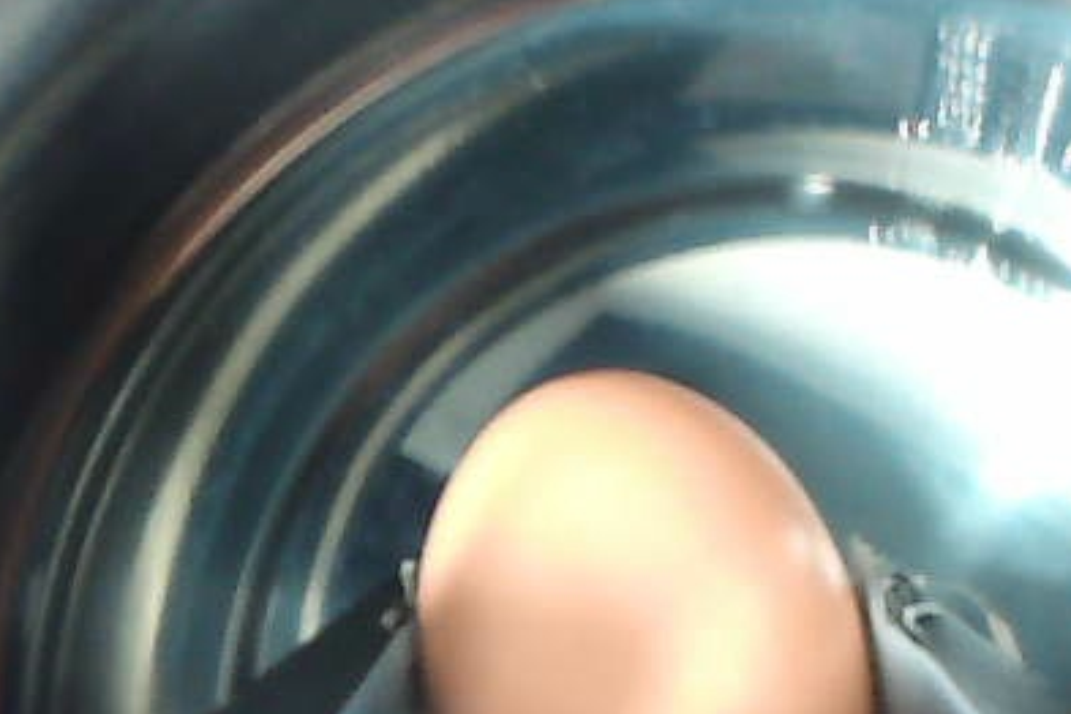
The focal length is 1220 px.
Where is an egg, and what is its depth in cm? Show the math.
Location: (644, 644)
Edges: (423, 667), (873, 667)
Apparent span = 873 - 423 = 450 px
Real span: about 4.8 cm
Distance = focal length * real span / apparent span = 1220 * 4.8 / 450 = 13.0 cm
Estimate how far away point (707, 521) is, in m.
0.12
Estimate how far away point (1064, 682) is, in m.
0.11
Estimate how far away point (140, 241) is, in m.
0.14
